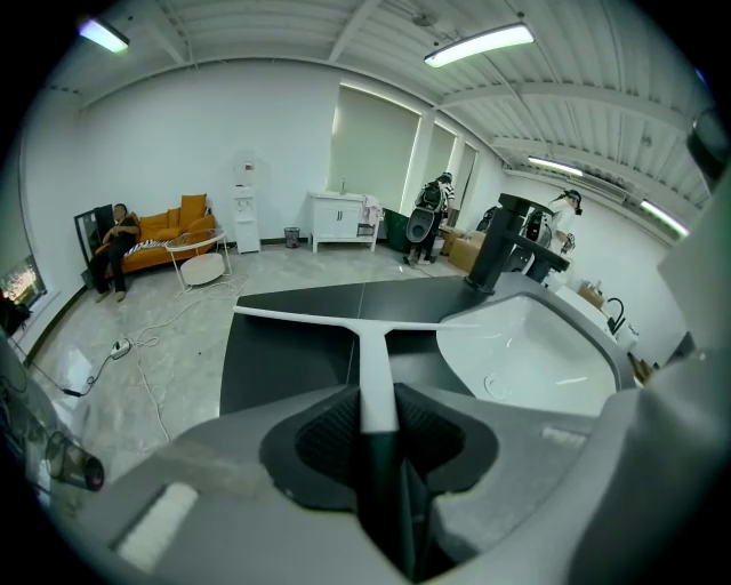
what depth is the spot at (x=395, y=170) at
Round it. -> 256 cm
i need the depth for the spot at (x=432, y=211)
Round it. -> 192 cm
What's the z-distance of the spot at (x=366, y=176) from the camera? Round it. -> 243 cm
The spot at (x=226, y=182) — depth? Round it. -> 158 cm
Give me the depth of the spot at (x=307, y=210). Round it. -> 232 cm
